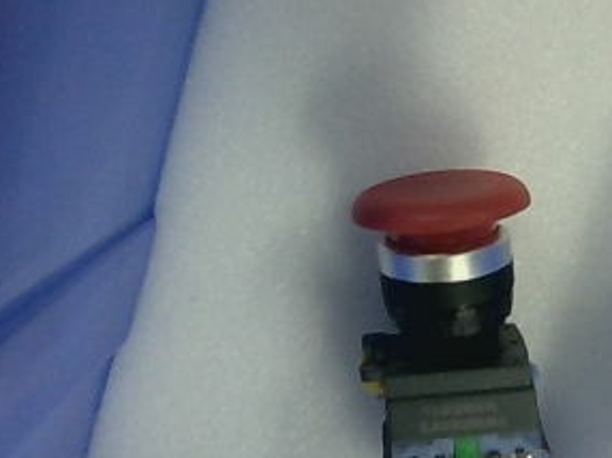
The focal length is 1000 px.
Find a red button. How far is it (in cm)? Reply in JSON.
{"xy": [444, 210], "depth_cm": 20.2}
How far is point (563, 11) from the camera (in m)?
0.230
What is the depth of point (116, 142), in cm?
19.6
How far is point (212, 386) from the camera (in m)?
0.247
